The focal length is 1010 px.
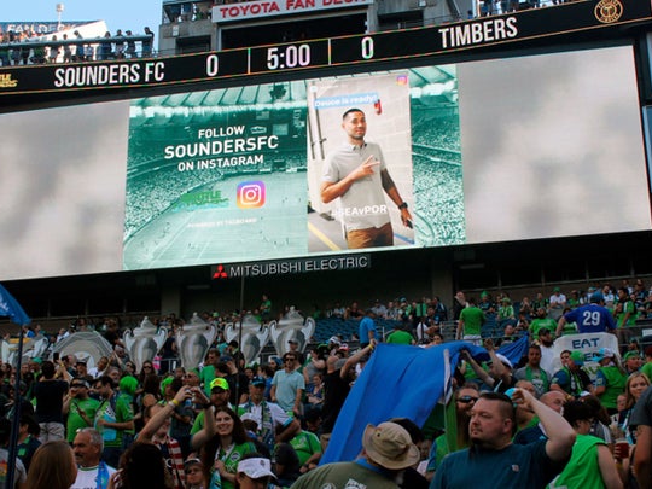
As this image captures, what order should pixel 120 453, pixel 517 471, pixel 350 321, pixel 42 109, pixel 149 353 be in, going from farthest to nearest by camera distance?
pixel 42 109
pixel 350 321
pixel 149 353
pixel 120 453
pixel 517 471

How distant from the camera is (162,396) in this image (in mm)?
12579

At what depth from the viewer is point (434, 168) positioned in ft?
94.9

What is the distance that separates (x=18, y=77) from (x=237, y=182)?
29.9ft

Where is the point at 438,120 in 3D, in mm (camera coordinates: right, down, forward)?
(3280, -3614, 29321)

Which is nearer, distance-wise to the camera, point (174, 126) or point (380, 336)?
point (380, 336)

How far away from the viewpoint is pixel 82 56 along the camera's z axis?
3628cm

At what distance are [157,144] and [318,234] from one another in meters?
6.23

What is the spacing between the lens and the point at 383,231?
94.6 feet

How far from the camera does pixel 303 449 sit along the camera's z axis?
352 inches

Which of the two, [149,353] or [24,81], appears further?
[24,81]

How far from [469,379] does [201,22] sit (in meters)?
29.9

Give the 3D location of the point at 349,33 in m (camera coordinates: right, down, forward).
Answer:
(0.86, -7.74, 36.91)

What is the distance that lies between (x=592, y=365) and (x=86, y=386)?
6657 mm

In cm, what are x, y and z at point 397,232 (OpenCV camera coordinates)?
(205, -34, 2878)

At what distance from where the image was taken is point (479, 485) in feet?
16.0

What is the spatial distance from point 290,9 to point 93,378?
76.5ft

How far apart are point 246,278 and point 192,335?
22.9 ft

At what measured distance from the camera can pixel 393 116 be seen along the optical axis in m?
29.6

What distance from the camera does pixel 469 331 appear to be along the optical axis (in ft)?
59.6

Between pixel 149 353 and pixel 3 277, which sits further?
pixel 3 277

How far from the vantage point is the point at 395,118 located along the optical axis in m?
29.6

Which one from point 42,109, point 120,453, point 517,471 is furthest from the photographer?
point 42,109
